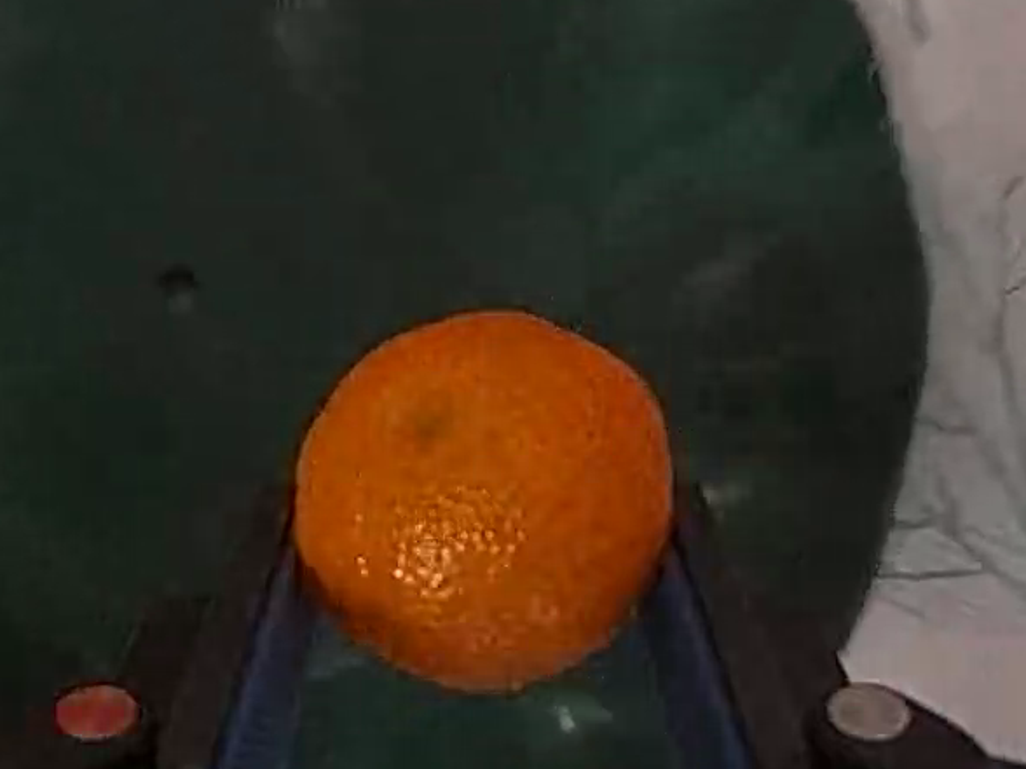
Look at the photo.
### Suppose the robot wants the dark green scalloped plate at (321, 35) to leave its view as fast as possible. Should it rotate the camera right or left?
right

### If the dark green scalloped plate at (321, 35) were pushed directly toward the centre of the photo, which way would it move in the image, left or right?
right

